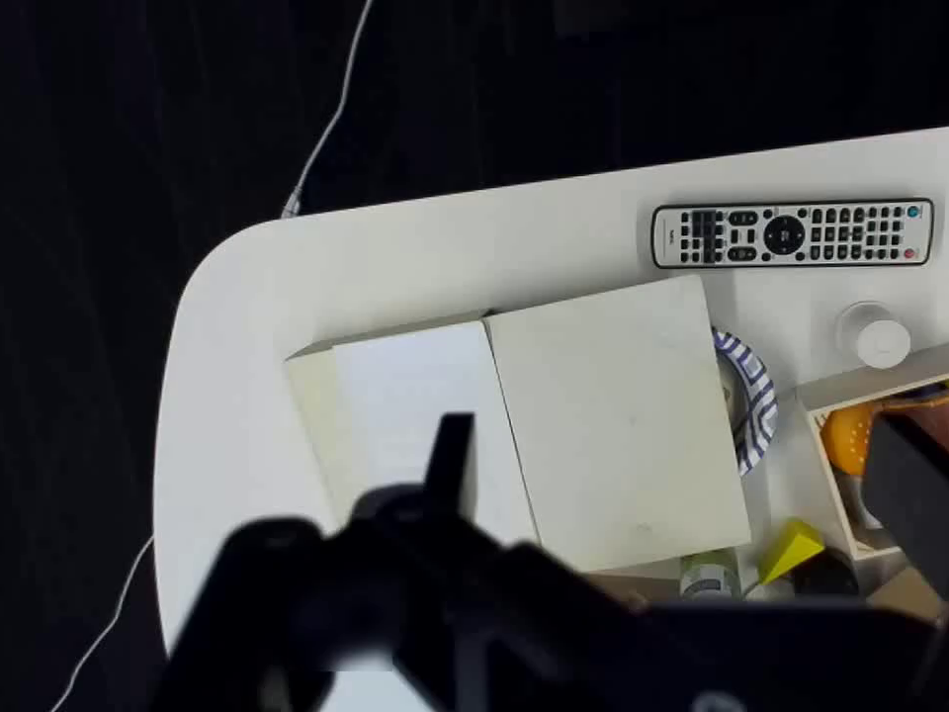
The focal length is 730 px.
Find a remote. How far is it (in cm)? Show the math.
Location: (839, 233)
Edge pixels: (651, 235), (931, 231)
Size in the image = sqrt((931 - 651)^2 + (235 - 231)^2) = 280 px
True size: about 20.2 cm
Distance from the camera = focal length * true size / size in the image = 730 * 20.2 / 280 = 52.7 cm
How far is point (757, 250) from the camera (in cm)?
55.9
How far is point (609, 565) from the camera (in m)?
0.639
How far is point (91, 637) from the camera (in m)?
1.789
